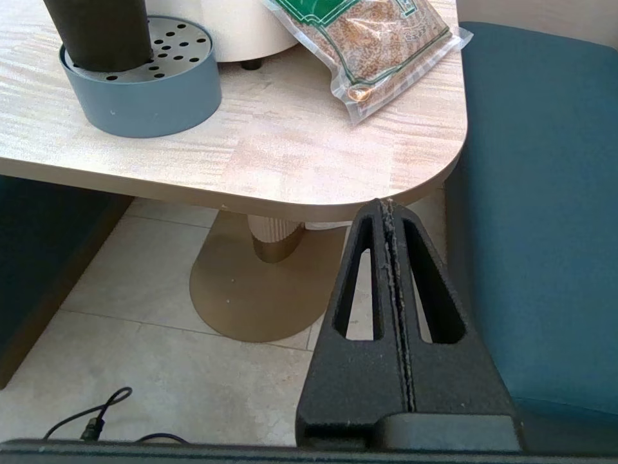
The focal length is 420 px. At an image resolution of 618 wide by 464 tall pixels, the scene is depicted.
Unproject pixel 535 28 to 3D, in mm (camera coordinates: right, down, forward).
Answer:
(731, -655, 1268)

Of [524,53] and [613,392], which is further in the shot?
[524,53]

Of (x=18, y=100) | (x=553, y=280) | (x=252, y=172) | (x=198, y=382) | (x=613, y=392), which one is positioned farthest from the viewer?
(x=198, y=382)

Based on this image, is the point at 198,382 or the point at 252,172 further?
the point at 198,382

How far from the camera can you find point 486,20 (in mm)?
1292

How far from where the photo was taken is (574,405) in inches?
19.45

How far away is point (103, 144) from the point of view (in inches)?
13.64

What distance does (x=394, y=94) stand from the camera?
14.91 inches

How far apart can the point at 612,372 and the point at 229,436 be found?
68.6 centimetres

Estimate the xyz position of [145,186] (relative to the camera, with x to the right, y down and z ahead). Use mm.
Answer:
(-121, -34, 321)

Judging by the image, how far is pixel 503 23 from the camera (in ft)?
4.211

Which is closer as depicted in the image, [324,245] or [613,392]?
[613,392]

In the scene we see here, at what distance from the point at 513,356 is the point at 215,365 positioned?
0.638m

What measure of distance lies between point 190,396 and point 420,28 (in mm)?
816

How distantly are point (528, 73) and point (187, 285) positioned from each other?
3.316 feet

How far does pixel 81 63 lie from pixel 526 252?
24.64 inches

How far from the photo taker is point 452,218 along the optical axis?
2.869 feet

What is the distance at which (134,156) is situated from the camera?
335 millimetres

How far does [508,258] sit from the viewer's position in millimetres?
627

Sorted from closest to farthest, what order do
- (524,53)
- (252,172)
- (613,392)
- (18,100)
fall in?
1. (252,172)
2. (18,100)
3. (613,392)
4. (524,53)

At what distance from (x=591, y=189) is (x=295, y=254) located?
675 millimetres

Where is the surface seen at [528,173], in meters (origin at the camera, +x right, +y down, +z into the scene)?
(0.421, -0.112, 0.759)

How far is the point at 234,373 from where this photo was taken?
91.8cm
